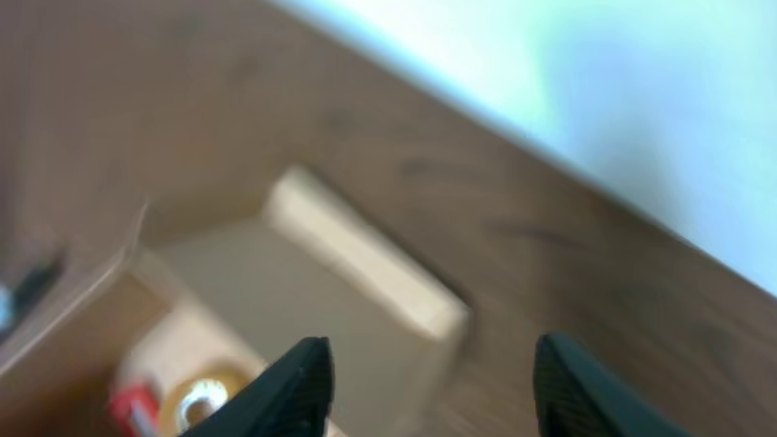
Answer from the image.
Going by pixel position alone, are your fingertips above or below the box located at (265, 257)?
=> below
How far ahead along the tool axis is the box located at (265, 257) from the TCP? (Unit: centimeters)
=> 22.1 cm
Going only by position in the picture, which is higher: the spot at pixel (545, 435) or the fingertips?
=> the fingertips
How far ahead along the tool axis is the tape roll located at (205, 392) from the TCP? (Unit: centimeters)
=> 16.0 cm
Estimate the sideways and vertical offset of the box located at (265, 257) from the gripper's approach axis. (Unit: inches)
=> left 5.1 in, down 4.2 in
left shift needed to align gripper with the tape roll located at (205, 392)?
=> yep
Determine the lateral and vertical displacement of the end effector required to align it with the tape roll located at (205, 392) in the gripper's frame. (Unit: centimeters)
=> left 16.5 cm, down 18.2 cm
